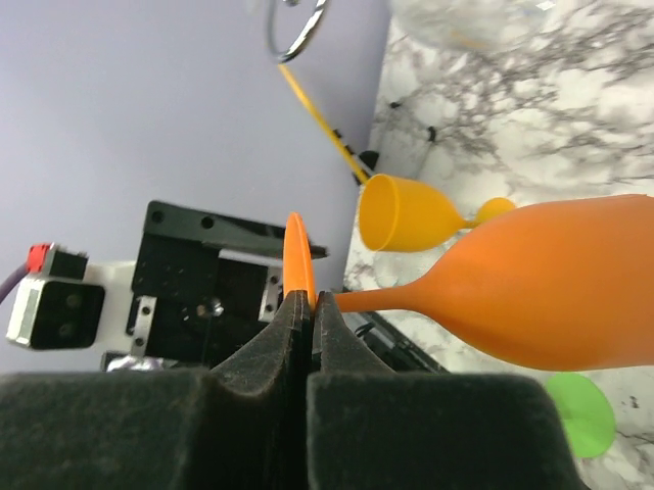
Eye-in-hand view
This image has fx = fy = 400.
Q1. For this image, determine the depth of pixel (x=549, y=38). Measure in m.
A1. 0.435 m

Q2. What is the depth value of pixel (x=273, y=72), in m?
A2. 0.772 m

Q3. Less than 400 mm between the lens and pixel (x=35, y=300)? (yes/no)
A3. yes

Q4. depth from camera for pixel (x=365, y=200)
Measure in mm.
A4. 452 mm

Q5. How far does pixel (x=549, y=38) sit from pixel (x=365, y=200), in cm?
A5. 26.9 cm

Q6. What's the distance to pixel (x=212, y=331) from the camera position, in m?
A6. 0.258 m

